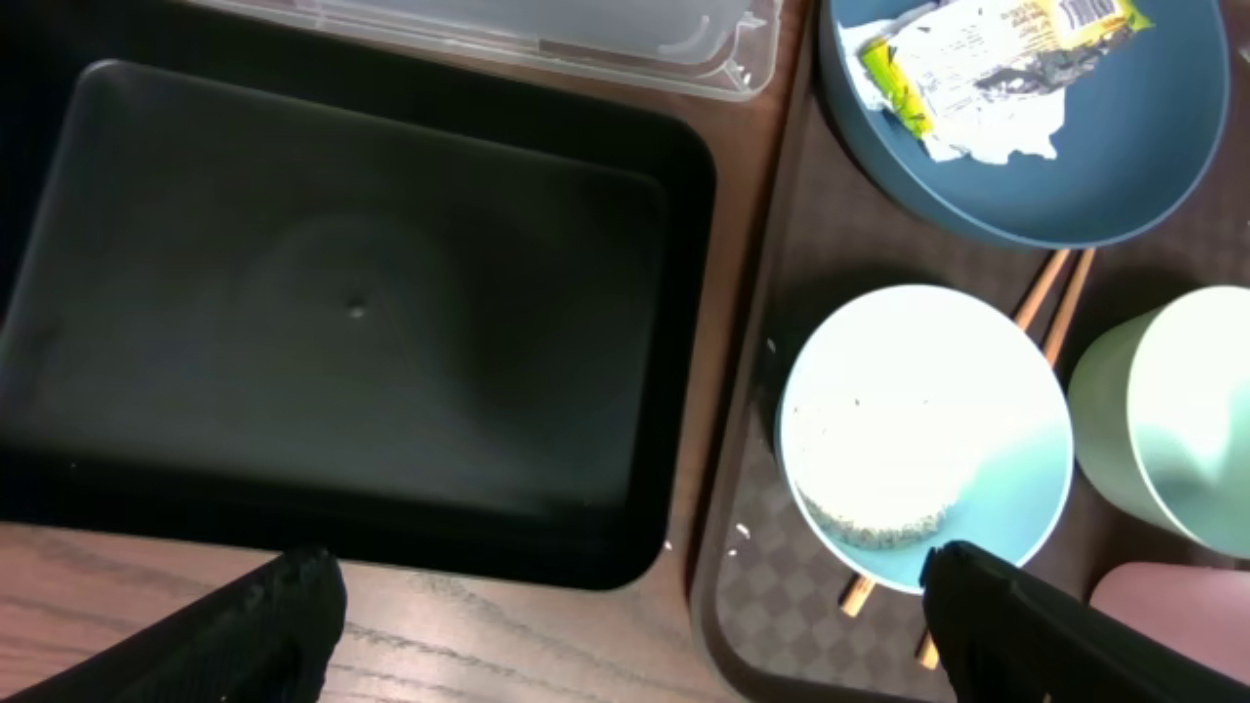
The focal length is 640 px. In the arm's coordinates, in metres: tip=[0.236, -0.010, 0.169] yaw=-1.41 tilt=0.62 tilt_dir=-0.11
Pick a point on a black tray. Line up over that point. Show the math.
Black tray: at (344, 344)
Going straight down, the gripper lands at: (545, 487)
Gap right in the picture: about -0.086 m
Gap up in the picture: about 0.059 m
Picture right, in the arm's axes = (cos(yaw), sin(yaw)) = (cos(-1.41), sin(-1.41)) = (0.160, -0.987)
Picture up, in the arm's axes = (-sin(yaw), cos(yaw)) = (0.987, 0.160)
Move = gap right * picture right + gap up * picture up = -0.086 * (0.160, -0.987) + 0.059 * (0.987, 0.160) = (0.044, 0.094) m
Goal = tip + move = (0.236, -0.010) + (0.044, 0.094) = (0.280, 0.084) m
Length of the move = sqrt(0.044^2 + 0.094^2) = 0.104 m
Already lined up (within 0.02 m)? 0.104 >= 0.02, so no
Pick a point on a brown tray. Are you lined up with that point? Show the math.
Brown tray: at (848, 245)
Going straight down, the gripper lands at: (545, 487)
Gap right in the picture: about 0.143 m
Gap up in the picture: about 0.117 m
Picture right, in the arm's axes = (cos(yaw), sin(yaw)) = (cos(-1.41), sin(-1.41)) = (0.160, -0.987)
Picture up, in the arm's axes = (-sin(yaw), cos(yaw)) = (0.987, 0.160)
Move = gap right * picture right + gap up * picture up = 0.143 * (0.160, -0.987) + 0.117 * (0.987, 0.160) = (0.138, -0.122) m
Goal = tip + move = (0.236, -0.010) + (0.138, -0.122) = (0.374, -0.132) m
Length of the move = sqrt(0.138^2 + (-0.122)^2) = 0.184 m
Lined up (within 0.02 m)? 0.184 >= 0.02, so no
